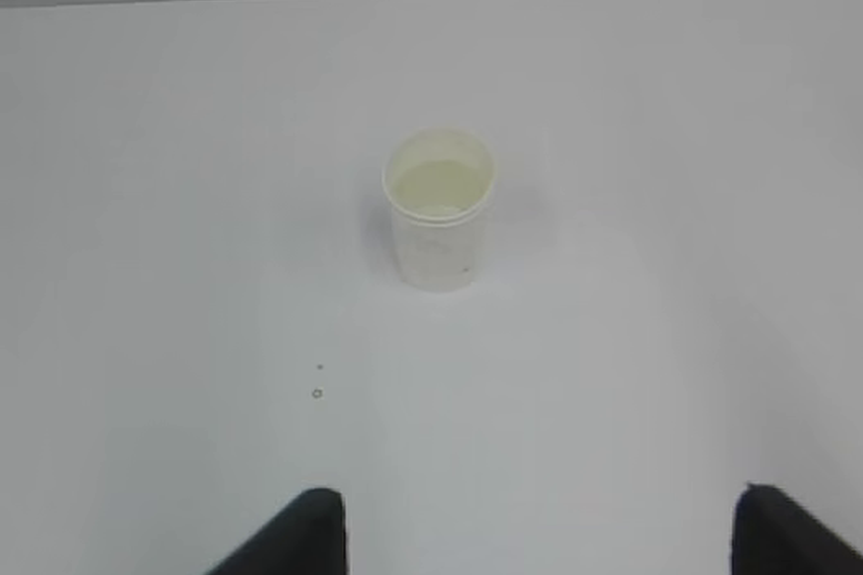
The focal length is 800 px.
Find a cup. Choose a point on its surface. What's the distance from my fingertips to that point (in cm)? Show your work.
Where the fingertips would meet: at (539, 547), depth ≈ 12.0 cm
Cup: at (438, 177), depth ≈ 52.1 cm
Ahead = object depth − fingertip depth = 52.1 − 12.0 = 40.1 cm
Right of the fingertips ≈ -5.8 cm
Down from the fingertips ≈ -13.4 cm
Total distance = √(ahead² + right² + down²) = √(40.1² + (-5.8)² + (-13.4)²) = 42.7 cm
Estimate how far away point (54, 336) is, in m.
0.49
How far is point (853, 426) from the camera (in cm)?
50.7
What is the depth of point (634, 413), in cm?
49.7
